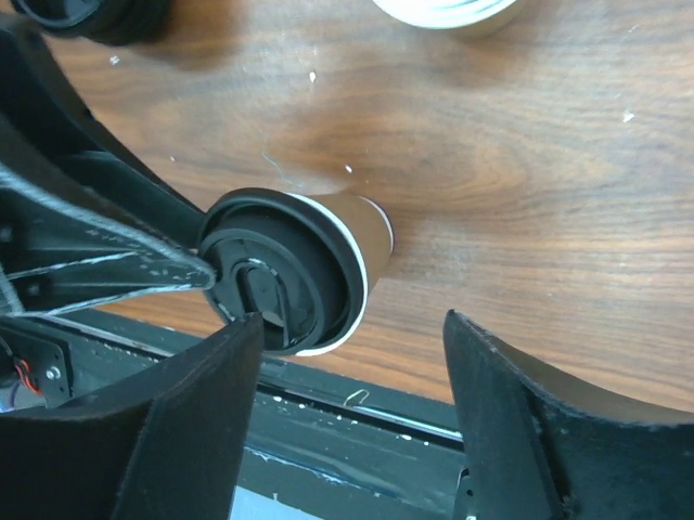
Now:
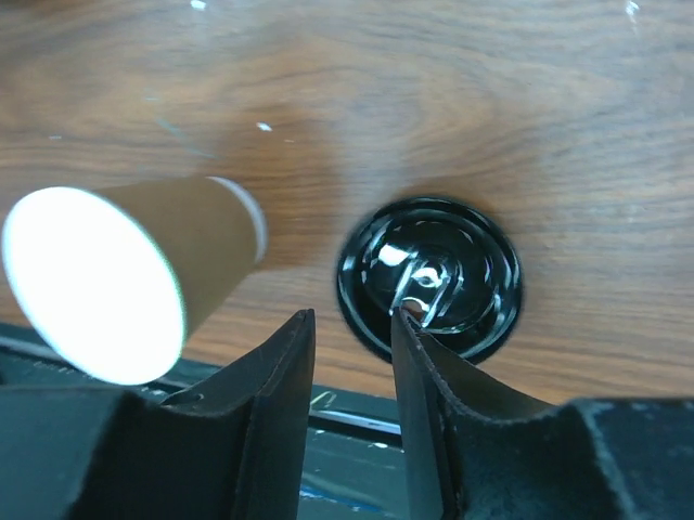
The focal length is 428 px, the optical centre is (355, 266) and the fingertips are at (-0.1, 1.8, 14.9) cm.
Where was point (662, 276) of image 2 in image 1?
[643, 309]
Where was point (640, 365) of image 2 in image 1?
[624, 379]
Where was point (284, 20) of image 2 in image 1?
[377, 94]
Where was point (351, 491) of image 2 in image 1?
[374, 478]
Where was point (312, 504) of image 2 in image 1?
[338, 489]
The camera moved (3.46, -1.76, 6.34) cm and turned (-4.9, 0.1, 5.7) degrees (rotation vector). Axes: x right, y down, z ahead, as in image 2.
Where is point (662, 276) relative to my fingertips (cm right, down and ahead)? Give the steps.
Match in image 1: (643, 309)
Lens distortion: small
With the camera's turn undone = (643, 309) rotated by (4.9, -0.1, -5.7) degrees = (642, 244)
Shift in y = 244 - 276 = -32 px
Pixels from centre = 244 - 266 = -22 px
Depth = (focal length * move down - pixels from centre * move ahead) / shift = (428 * (-1.76) - (-22) * 6.34) / (-32) = (-753.28 - (-139.48)) / (-32) = -613.8 / (-32) = 19.2 cm
Right of the camera = (x - centre x) * depth / focal length = (662 - 355) * 19.2 / 428 = 13.8 cm
Down from the camera = (y - centre y) * depth / focal length = (276 - 266) * 19.2 / 428 = 0.4 cm
Offset = (right, down, depth) - fingertips = (13.8, 0.4, 19.2) - (-0.1, 1.8, 14.9) = (13.9, -1.4, 4.3) cm
Would closing now pinch that exact spot? no
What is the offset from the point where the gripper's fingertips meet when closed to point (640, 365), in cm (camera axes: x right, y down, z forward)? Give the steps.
Match in image 1: (624, 379)
Lens distortion: small
With the camera's turn undone = (624, 379) rotated by (4.9, -0.1, -5.7) degrees = (627, 314)
Shift in y = 314 - 365 = -51 px
Pixels from centre = 314 - 266 = 48 px
Depth = (focal length * move down - pixels from centre * move ahead) / shift = (428 * (-1.76) - 48 * 6.34) / (-51) = (-753.28 - 304.32) / (-51) = -1057.6 / (-51) = 20.7 cm
Right of the camera ~ 13.9 cm
Down from the camera ~ 4.9 cm
Offset = (right, down, depth) - fingertips = (13.9, 4.9, 20.7) - (-0.1, 1.8, 14.9) = (14.0, 3.1, 5.8) cm
Would closing now pinch that exact spot? no
